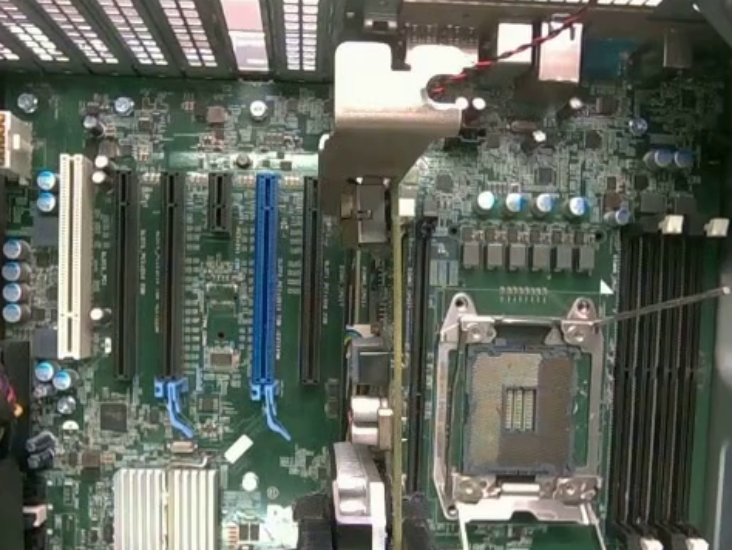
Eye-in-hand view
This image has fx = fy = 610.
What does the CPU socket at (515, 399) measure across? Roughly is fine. Best guess: 8 cm.
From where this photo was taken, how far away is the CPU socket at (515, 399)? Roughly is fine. The CPU socket at (515, 399) sits about 27 cm away.
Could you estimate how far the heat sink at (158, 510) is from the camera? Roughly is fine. 27 cm or so.
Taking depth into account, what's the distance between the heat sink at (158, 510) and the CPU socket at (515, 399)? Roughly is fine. It's about 17 cm.
